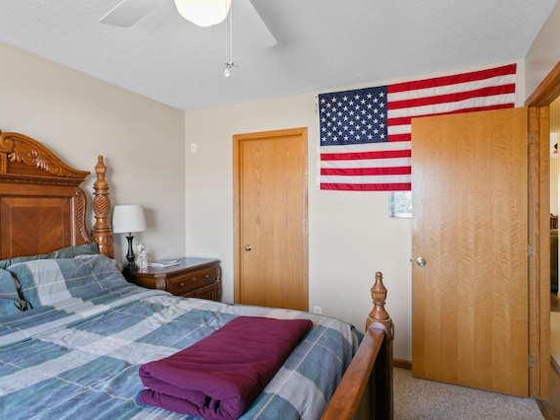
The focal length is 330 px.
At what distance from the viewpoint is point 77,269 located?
2244 mm

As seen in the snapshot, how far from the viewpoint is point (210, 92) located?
10.5ft

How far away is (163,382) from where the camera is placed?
1.06 meters

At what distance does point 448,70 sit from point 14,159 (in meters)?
3.32

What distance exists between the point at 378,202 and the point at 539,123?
128 centimetres

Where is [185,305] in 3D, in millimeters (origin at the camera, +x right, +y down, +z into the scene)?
(-587, 596, 2068)

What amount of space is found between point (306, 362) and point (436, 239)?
1.71 metres

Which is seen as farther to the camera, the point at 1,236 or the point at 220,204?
the point at 220,204

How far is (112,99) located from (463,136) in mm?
3017

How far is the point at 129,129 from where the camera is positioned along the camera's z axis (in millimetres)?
3210

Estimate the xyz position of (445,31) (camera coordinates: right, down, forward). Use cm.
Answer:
(106, -115, 207)

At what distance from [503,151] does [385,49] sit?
112 cm

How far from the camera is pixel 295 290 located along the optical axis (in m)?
3.33

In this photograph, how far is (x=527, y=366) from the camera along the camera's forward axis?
229 centimetres

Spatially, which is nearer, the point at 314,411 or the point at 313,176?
the point at 314,411

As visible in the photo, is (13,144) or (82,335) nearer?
(82,335)

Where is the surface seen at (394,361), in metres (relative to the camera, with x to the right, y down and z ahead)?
(1.00, 1.31, 2.81)

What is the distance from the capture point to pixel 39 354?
56.4 inches

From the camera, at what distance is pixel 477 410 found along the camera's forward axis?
2170 mm

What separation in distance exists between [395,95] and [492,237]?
1401 millimetres

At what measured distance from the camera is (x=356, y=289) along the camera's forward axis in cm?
302

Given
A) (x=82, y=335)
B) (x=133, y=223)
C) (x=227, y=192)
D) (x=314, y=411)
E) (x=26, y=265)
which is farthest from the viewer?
(x=227, y=192)

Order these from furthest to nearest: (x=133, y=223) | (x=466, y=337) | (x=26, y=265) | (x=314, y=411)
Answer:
(x=133, y=223)
(x=466, y=337)
(x=26, y=265)
(x=314, y=411)
